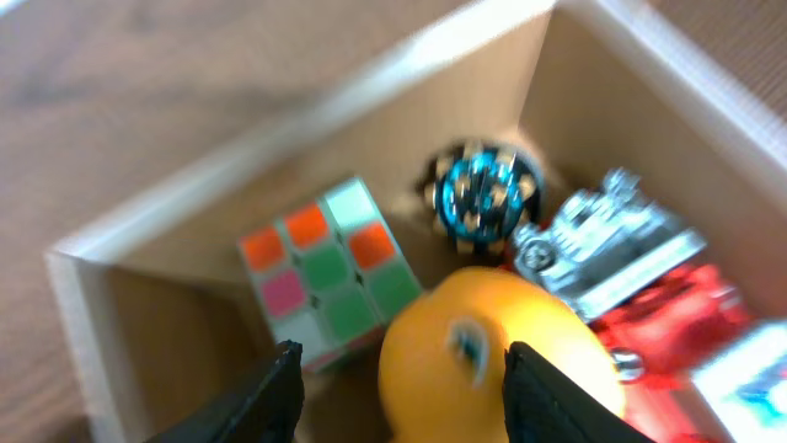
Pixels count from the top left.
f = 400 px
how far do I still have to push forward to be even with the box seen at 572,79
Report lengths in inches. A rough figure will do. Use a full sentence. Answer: Depth-wise, along the approach, the box seen at 572,79 lies in front of the fingers by 4in.
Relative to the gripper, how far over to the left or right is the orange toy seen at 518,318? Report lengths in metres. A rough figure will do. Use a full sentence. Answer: The arm's lateral step to align the jaws with the orange toy seen at 518,318 is 0.03m right.
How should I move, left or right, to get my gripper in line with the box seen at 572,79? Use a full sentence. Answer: To reach the box seen at 572,79, the hand has to go right.
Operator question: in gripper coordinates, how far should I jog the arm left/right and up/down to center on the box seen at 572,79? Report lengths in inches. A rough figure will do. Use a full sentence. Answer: To line the gripper up with the box seen at 572,79 in its own frame, it should move 3in right and 2in up.
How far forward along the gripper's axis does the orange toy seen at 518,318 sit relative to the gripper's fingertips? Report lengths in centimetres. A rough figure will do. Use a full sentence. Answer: The forward distance from the fingertips along the approach axis to the orange toy seen at 518,318 is 1cm.
